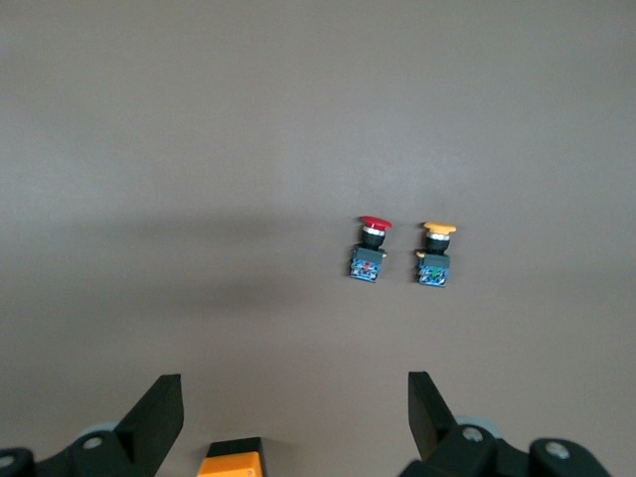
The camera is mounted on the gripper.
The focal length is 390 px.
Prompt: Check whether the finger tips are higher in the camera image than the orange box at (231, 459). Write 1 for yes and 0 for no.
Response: 1

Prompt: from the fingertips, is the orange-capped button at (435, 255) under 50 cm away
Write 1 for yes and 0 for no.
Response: 1

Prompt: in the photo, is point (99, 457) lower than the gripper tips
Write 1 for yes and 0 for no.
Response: 1

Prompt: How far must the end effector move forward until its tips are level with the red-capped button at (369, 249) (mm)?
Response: 310

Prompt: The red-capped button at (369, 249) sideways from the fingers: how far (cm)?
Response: 7.3 right

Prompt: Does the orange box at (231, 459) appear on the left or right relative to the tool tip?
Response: left

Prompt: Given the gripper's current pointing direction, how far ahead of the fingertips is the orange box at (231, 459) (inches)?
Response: 11.6

